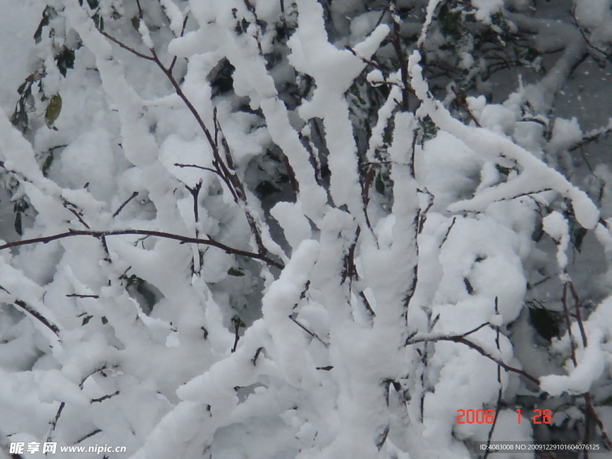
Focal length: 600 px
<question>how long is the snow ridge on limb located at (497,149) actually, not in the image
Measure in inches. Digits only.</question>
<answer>13.7</answer>
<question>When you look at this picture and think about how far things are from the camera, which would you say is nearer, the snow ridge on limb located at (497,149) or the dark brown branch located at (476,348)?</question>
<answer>snow ridge on limb</answer>
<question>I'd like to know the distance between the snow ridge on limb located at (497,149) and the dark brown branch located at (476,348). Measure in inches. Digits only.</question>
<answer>13.3</answer>
